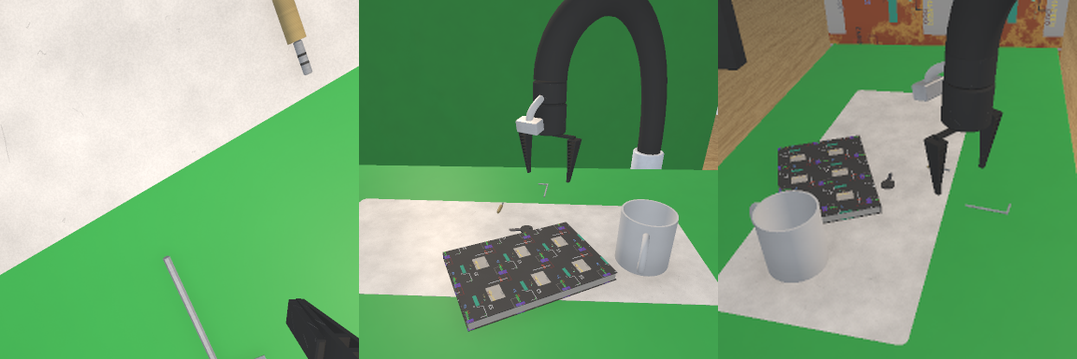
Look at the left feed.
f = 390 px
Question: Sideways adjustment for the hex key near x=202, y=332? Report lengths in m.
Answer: right by 0.029 m

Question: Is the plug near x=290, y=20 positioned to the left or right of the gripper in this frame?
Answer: right

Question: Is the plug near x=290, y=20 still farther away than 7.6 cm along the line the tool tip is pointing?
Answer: no

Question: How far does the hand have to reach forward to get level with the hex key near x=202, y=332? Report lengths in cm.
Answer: 4.9 cm

